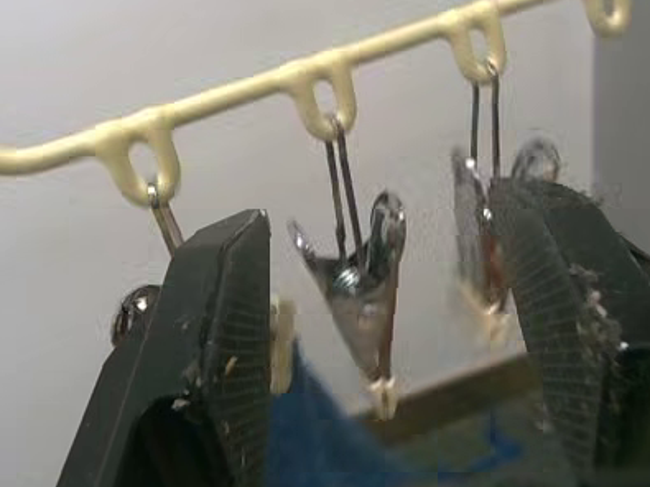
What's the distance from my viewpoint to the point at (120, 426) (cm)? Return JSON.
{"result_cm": 6.6}

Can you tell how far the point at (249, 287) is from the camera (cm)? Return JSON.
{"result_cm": 8.9}

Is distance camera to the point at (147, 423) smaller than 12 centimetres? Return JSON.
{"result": true}

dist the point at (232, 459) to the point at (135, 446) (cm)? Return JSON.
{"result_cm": 1.2}

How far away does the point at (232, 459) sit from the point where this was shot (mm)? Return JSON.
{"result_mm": 74}

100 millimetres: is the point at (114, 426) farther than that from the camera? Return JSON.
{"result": false}

